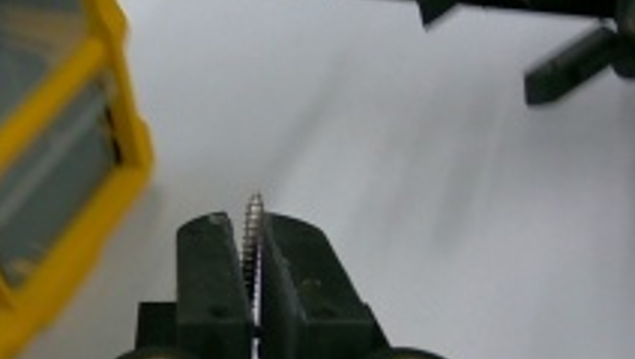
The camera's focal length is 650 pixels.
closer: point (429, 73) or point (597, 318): point (597, 318)
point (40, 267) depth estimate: 33.9 cm
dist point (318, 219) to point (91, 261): 14.1 cm
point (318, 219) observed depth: 41.0 cm
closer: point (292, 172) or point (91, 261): point (91, 261)
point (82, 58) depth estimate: 32.1 cm
